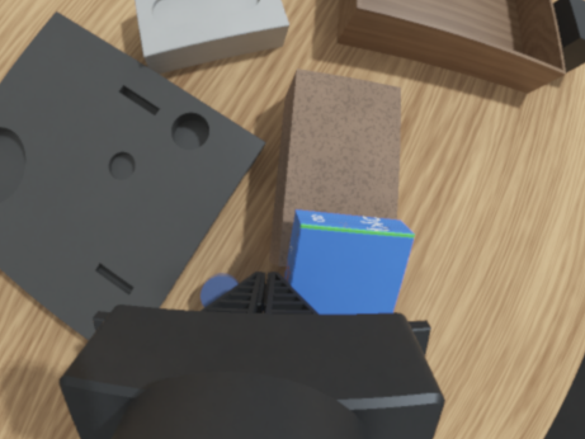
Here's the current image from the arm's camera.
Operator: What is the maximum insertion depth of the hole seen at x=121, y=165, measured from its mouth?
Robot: about 6 mm
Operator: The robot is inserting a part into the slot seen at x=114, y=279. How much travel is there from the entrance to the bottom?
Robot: about 7 mm
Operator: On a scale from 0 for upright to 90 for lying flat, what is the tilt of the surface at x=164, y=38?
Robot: about 90°
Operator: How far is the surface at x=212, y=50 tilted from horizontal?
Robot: about 90°
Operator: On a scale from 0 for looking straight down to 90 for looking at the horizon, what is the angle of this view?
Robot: about 10°
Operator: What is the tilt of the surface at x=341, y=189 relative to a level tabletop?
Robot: about 0°
